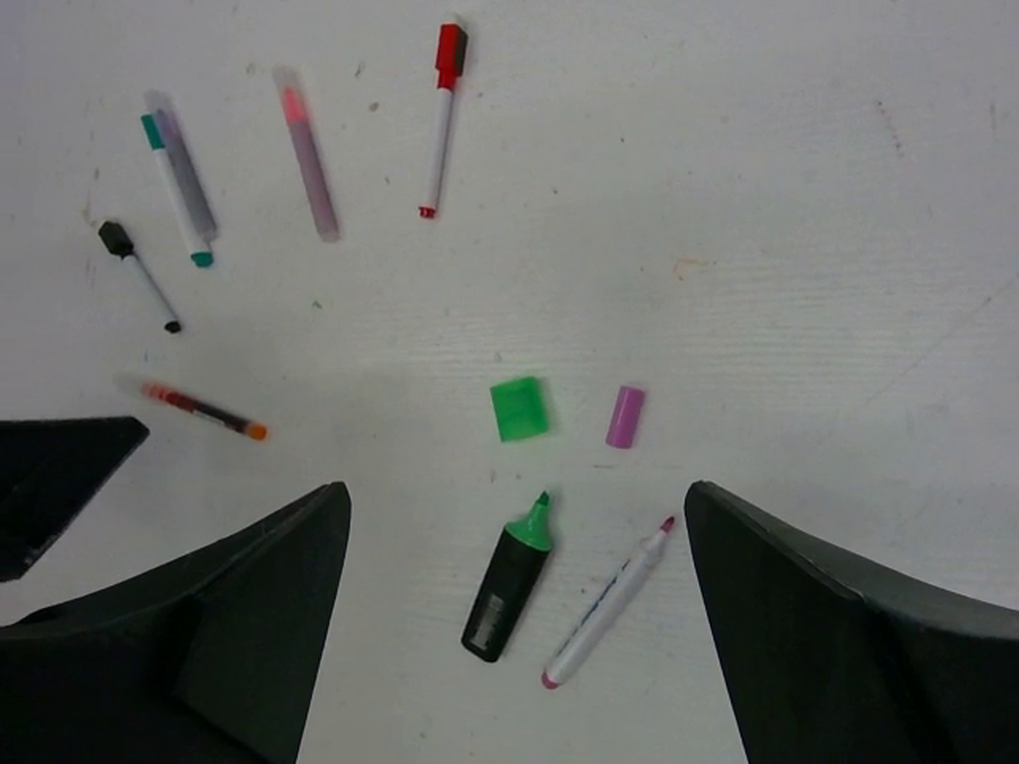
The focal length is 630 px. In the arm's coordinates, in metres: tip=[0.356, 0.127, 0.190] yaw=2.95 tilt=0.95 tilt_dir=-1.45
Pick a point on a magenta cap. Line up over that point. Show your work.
Magenta cap: pixel (631, 397)
Going straight down, the gripper lands at: (660, 432)
Offset right in the image ≈ -0.013 m
Offset up in the image ≈ 0.017 m
Image right, in the arm's axes = (cos(yaw), sin(yaw)) = (cos(2.95), sin(2.95)) = (-0.982, 0.190)
Image up, in the arm's axes = (-sin(yaw), cos(yaw)) = (-0.190, -0.982)
Move = offset right * image right + offset up * image up = -0.013 * (-0.982, 0.190) + 0.017 * (-0.190, -0.982) = (0.010, -0.019) m
New position = tip + move = (0.356, 0.127) + (0.010, -0.019) = (0.366, 0.108) m
Distance to move = sqrt(0.010^2 + (-0.019)^2) = 0.021 m
Lined up to begin with (within 0.02 m)? 0.021 >= 0.02, so no
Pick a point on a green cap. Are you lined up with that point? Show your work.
Green cap: pixel (518, 405)
Going straight down, the gripper lands at: (660, 432)
Offset right in the image ≈ -0.073 m
Offset up in the image ≈ 0.013 m
Image right, in the arm's axes = (cos(yaw), sin(yaw)) = (cos(2.95), sin(2.95)) = (-0.982, 0.190)
Image up, in the arm's axes = (-sin(yaw), cos(yaw)) = (-0.190, -0.982)
Move = offset right * image right + offset up * image up = -0.073 * (-0.982, 0.190) + 0.013 * (-0.190, -0.982) = (0.069, -0.027) m
New position = tip + move = (0.356, 0.127) + (0.069, -0.027) = (0.425, 0.100) m
Distance to move = sqrt(0.069^2 + (-0.027)^2) = 0.074 m
Lined up (within 0.02 m)? 0.074 >= 0.02, so no
